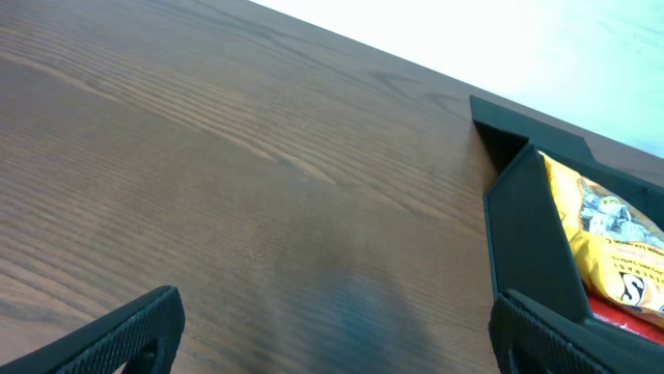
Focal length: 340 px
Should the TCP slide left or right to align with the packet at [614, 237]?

Should be right.

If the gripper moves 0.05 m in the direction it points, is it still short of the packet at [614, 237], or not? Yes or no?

yes

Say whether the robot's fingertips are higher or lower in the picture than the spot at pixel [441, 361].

The robot's fingertips are higher in the picture.

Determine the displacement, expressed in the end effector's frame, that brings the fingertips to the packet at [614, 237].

You'd move 0.200 m right, 0.064 m down and 0.127 m forward.

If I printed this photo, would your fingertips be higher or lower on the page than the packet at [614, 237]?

In the photo, the fingertips appear lower than the packet at [614, 237].

